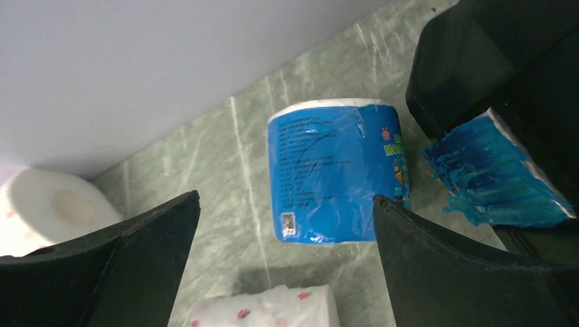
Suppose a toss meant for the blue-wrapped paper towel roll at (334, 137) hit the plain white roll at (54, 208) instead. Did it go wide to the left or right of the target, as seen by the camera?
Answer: left
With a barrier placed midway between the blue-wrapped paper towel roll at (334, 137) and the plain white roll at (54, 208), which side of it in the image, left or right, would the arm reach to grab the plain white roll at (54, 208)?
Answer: left
